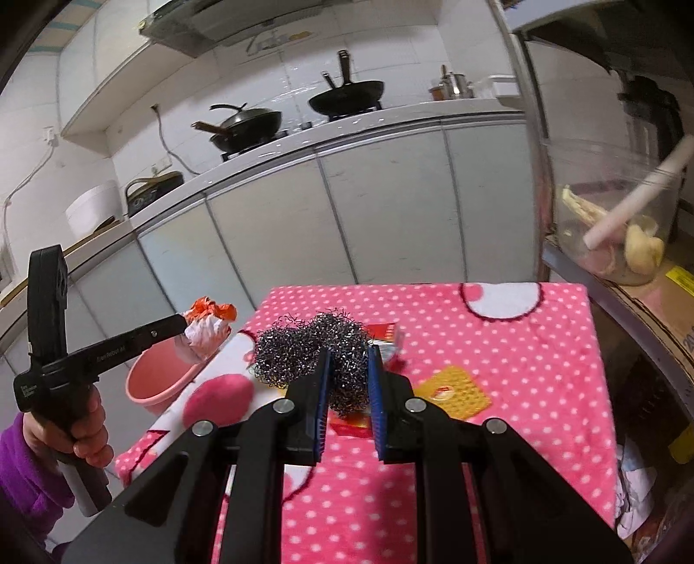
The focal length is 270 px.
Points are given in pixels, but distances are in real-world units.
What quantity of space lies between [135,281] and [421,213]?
106.2 centimetres

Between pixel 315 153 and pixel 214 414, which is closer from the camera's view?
pixel 214 414

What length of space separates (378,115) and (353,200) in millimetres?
276

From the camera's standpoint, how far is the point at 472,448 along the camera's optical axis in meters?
0.062

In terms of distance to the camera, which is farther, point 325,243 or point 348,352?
point 325,243

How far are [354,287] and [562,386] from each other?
32.5 cm

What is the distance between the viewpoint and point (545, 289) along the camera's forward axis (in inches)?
10.99

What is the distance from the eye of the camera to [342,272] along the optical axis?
0.911m

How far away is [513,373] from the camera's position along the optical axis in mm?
219

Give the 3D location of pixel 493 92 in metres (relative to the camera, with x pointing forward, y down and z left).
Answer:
(0.591, -0.628, -0.468)

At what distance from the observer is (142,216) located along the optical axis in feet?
2.497

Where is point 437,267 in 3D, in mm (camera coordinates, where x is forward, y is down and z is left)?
(905, -70, -317)

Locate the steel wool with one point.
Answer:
[312,347]

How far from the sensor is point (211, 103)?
1.031 meters

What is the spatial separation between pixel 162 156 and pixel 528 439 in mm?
1807

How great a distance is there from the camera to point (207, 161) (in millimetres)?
1185

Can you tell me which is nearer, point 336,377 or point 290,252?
point 336,377

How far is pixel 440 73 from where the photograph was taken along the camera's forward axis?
3.216 feet
